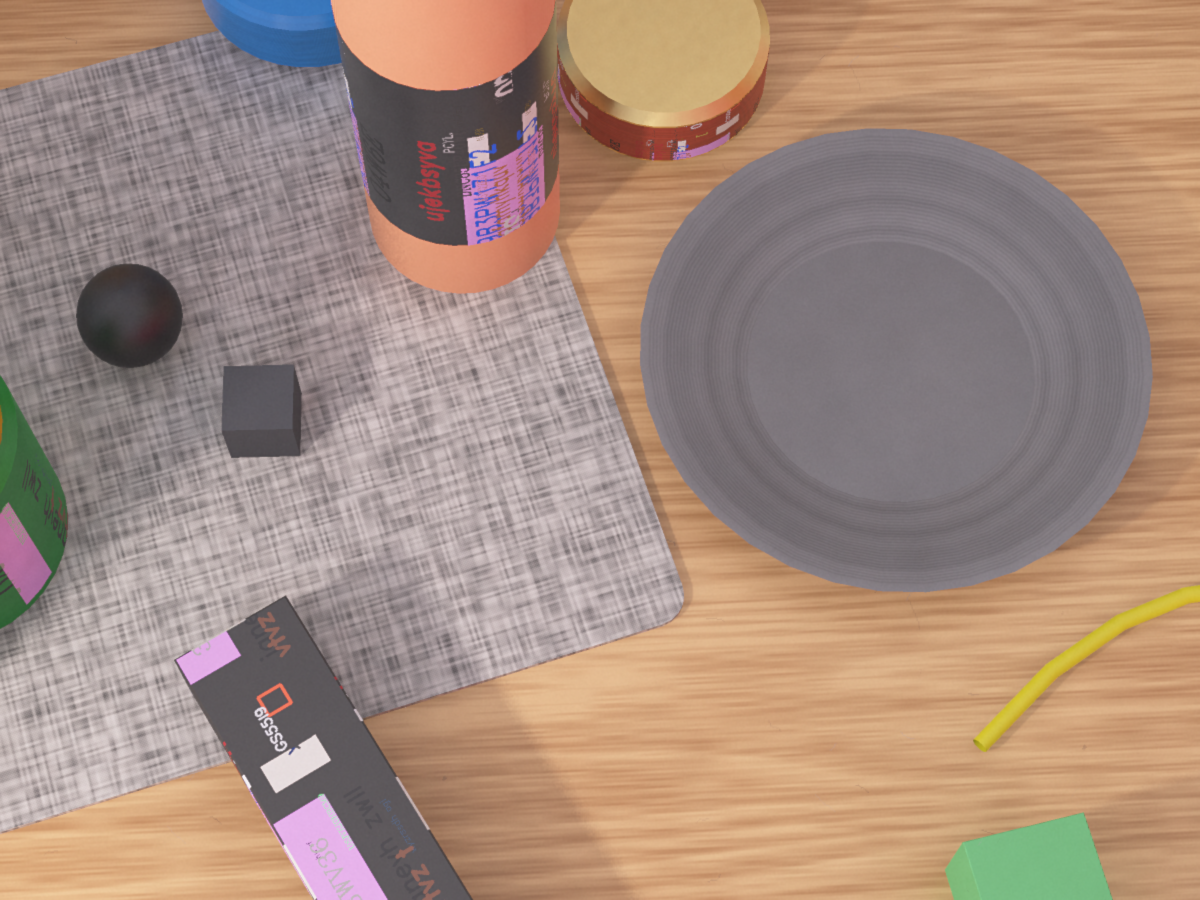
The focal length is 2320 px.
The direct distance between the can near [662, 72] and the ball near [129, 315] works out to 228 mm.
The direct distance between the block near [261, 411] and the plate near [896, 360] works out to 244 mm.
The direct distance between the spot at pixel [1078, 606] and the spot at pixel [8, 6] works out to 498 mm.
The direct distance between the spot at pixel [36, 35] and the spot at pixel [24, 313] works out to 129 mm.
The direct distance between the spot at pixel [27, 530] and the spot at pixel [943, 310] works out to 358 mm.
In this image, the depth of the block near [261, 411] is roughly 861 mm.
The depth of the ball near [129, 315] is 863 mm.
